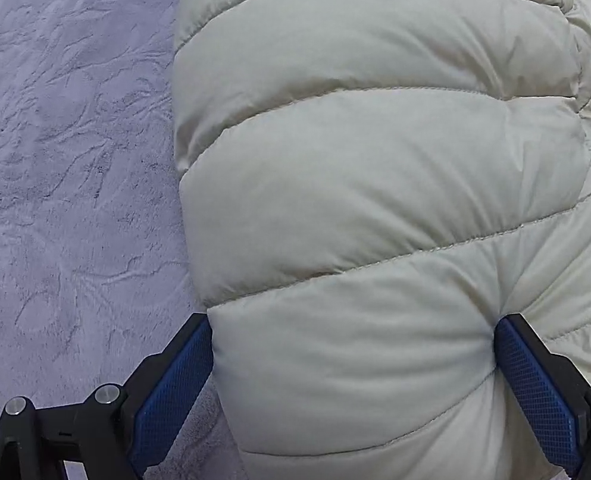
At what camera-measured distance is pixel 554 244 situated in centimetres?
10.2

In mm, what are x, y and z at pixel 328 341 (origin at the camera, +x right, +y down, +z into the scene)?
(8, 26, 91)

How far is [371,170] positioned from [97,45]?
221mm

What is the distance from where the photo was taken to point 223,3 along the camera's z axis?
4.67 inches

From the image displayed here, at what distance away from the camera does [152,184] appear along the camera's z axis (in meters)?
0.17

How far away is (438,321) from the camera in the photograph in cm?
9.3

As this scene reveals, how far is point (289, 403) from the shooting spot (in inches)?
3.68

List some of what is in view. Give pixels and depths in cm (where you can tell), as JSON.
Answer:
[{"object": "purple bedspread", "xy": [27, 106]}, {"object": "cream puffer jacket", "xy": [389, 167], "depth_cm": 9.3}]

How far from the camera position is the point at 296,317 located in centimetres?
9.5

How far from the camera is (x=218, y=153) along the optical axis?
11.2 cm

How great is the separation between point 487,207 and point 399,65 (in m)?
0.05

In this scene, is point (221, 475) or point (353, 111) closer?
point (353, 111)

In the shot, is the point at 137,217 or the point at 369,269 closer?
the point at 369,269

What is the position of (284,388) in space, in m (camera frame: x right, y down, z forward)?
(-0.004, 0.040, 0.094)

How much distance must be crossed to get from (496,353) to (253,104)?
0.11 meters

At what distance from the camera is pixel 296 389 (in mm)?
93

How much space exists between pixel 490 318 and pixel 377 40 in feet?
0.30

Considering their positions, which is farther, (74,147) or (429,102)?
(74,147)
